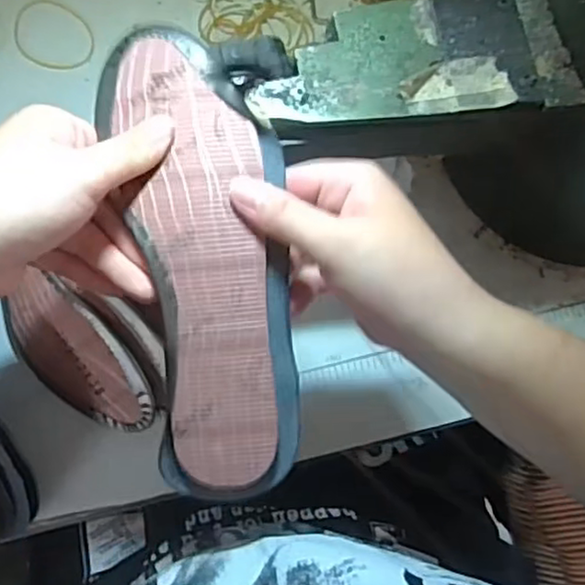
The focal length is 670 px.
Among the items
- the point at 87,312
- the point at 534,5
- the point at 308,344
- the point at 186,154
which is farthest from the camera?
the point at 308,344

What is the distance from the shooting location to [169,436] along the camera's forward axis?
0.342 m

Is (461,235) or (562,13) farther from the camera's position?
(461,235)

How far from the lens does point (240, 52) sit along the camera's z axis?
33.7 cm

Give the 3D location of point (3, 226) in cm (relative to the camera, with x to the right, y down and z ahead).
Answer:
(-11.5, -2.6, 26.2)

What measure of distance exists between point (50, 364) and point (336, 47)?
0.296 metres

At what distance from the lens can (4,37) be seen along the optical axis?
0.543 metres

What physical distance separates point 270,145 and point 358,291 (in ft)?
0.300

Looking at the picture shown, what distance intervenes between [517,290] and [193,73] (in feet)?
1.004

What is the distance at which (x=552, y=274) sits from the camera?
1.725 feet

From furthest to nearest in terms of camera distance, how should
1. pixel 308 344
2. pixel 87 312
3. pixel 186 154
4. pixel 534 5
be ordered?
pixel 308 344 > pixel 87 312 > pixel 534 5 > pixel 186 154

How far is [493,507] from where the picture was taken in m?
0.571

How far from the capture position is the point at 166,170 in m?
0.326

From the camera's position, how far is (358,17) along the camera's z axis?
1.170 ft

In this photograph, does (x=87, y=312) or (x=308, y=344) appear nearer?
(x=87, y=312)

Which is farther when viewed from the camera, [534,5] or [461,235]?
[461,235]

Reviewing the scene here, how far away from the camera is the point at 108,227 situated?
1.093 feet

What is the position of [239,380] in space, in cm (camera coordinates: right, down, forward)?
(-2.7, 4.4, 33.7)

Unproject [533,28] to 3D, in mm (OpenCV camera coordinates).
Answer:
(129, -141, 357)

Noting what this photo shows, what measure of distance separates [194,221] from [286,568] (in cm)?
18.5

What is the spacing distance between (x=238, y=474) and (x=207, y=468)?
0.016 meters

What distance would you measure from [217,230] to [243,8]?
30.2cm

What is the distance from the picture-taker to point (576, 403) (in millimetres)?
306
